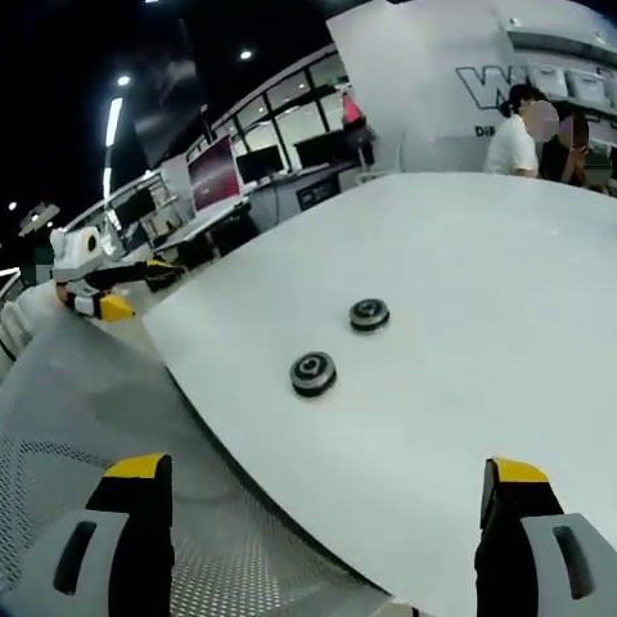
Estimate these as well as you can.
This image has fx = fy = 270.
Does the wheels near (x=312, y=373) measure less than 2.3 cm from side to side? no
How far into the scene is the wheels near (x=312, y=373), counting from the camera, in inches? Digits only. 9.0
